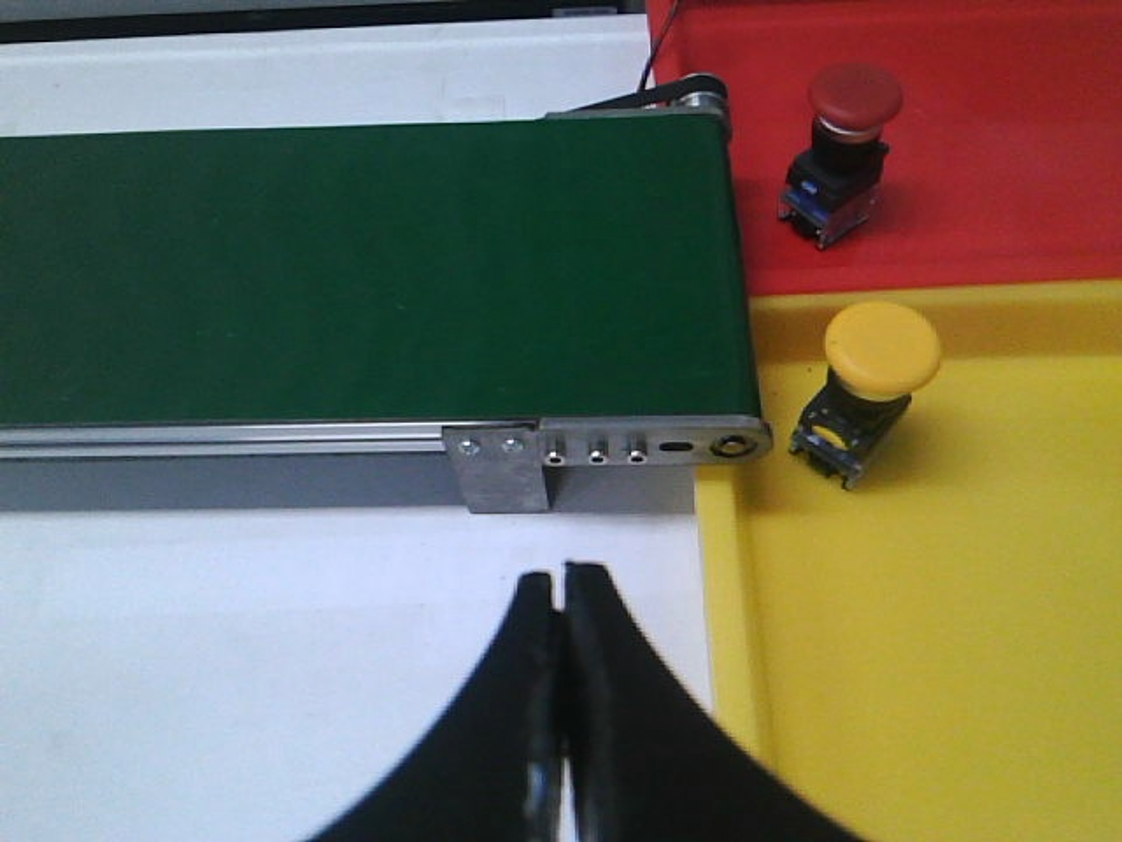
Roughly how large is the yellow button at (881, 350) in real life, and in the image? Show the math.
Physical size ≈ 3.7 cm
Opposite edges: (826, 350), (940, 350)
Size in the image = 940 - 826 = 114 px
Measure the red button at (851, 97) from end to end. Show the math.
Physical size ≈ 3.7 cm
Opposite edges: (809, 97), (901, 97)
Size in the image = 901 - 809 = 92 px
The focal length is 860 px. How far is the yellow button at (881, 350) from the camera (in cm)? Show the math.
Distance = focal length × physical size / size in the image = 860 × 3.7 / 114 = 27.9 cm
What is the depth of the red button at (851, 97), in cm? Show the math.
Distance = focal length × physical size / size in the image = 860 × 3.7 / 92 = 34.6 cm
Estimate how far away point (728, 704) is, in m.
0.282
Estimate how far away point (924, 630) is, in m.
0.319
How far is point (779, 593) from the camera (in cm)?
33.0
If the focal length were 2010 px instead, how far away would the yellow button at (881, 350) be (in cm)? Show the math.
Distance = focal length × physical size / size in the image = 2010 × 3.7 / 114 = 65.2 cm
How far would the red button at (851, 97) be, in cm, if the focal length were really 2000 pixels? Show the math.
Distance = focal length × physical size / size in the image = 2000 × 3.7 / 92 = 80.4 cm
